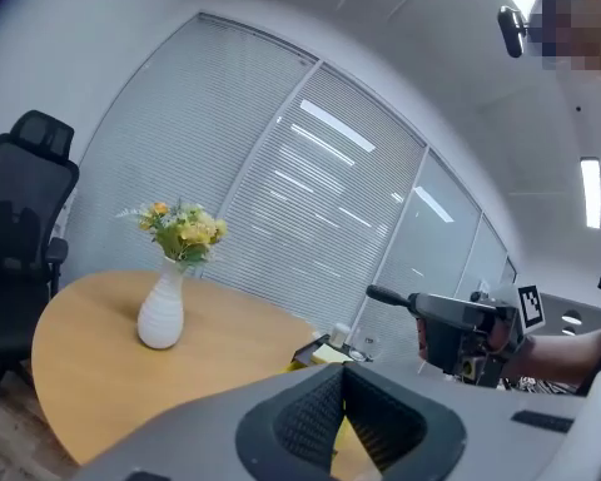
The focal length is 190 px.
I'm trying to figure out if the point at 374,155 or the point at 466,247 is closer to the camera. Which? point at 374,155
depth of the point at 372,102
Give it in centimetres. 127
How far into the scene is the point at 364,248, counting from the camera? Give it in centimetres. 128
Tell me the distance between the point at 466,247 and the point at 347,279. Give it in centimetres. 149
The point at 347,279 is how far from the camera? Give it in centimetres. 126
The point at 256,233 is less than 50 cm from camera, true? No.
